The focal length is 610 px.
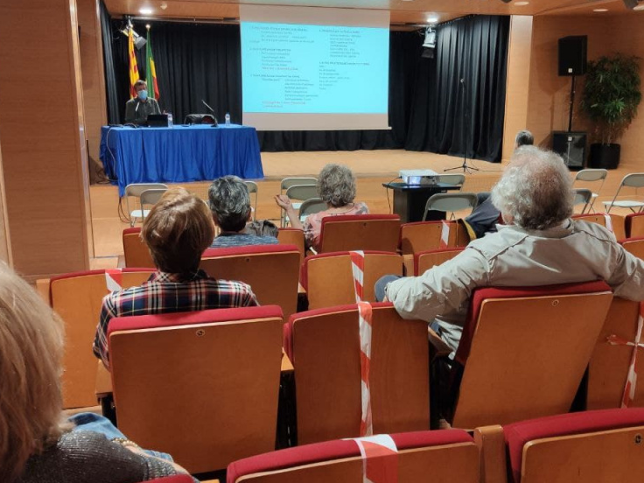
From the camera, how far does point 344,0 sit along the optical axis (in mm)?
9116

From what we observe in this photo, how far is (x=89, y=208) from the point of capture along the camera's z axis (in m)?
5.84

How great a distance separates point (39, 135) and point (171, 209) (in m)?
3.55

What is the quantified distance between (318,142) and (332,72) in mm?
5580

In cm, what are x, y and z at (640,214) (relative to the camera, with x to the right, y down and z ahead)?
(209, -18, 393)

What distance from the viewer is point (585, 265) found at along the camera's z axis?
1947 millimetres

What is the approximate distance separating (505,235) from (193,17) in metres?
12.5

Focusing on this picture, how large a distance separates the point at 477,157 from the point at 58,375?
1209cm

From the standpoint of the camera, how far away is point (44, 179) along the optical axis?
16.5 ft

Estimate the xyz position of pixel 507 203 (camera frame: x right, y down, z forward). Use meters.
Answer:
(0.65, -0.13, 2.12)

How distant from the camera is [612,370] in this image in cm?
208

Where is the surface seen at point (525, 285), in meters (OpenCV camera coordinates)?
(0.65, 0.14, 1.92)

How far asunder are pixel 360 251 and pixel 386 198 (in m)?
6.60

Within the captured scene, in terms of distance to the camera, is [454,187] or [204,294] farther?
[454,187]

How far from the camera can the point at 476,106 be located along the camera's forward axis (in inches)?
488

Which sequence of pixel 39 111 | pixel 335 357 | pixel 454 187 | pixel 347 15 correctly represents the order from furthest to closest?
pixel 347 15 > pixel 454 187 > pixel 39 111 > pixel 335 357

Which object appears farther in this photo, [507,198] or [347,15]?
[347,15]

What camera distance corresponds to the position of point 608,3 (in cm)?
954

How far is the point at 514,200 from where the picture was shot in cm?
207

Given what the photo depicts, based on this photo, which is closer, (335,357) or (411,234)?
(335,357)

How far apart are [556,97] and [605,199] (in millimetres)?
2163

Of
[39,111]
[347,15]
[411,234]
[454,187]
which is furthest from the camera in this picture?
[347,15]

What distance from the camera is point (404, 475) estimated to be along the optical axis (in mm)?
1158
